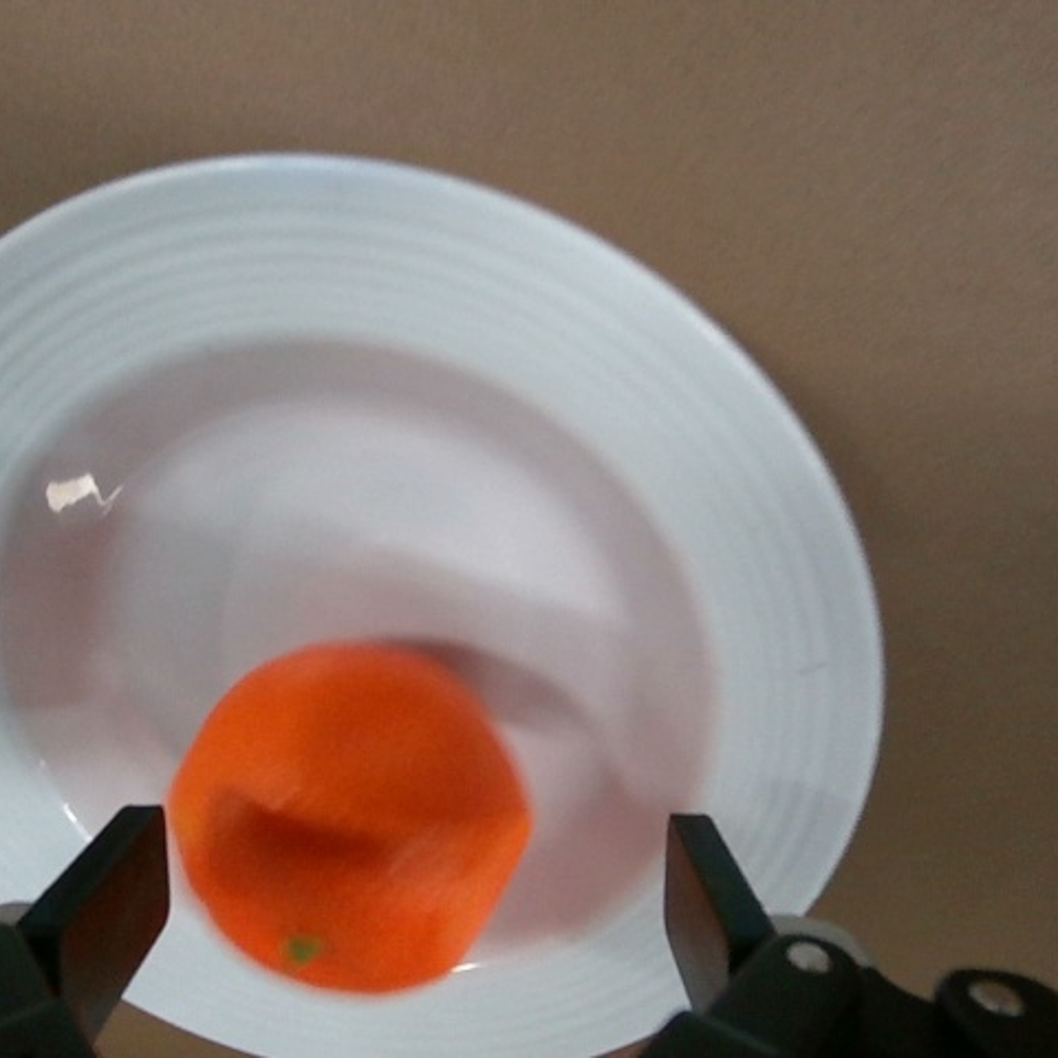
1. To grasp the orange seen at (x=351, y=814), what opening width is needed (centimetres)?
Approx. 6.5 cm.
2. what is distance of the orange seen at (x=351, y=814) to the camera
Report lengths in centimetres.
Approx. 15.0 cm.
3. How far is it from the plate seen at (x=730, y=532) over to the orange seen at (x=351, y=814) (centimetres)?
Approx. 8.4 cm.
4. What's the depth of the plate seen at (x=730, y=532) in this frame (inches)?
Approx. 6.1 in.
